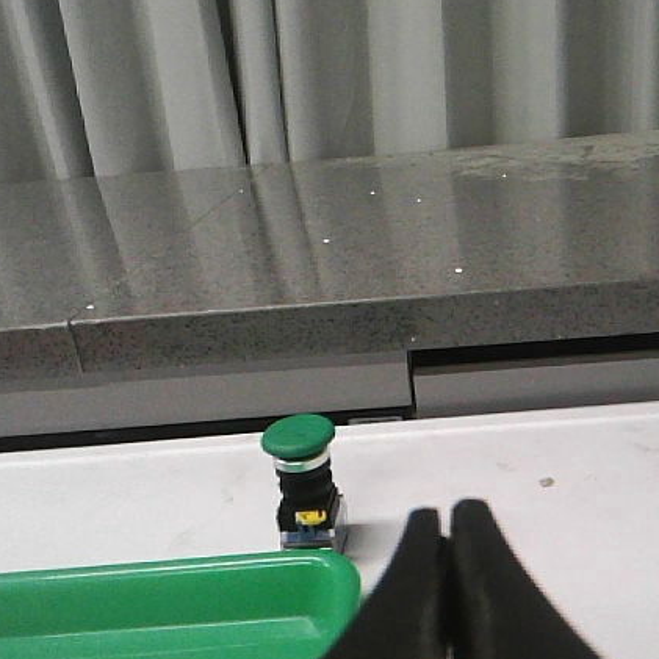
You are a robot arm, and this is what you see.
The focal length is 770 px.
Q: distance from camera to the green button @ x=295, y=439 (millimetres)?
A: 392 millimetres
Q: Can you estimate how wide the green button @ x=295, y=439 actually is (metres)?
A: 0.036 metres
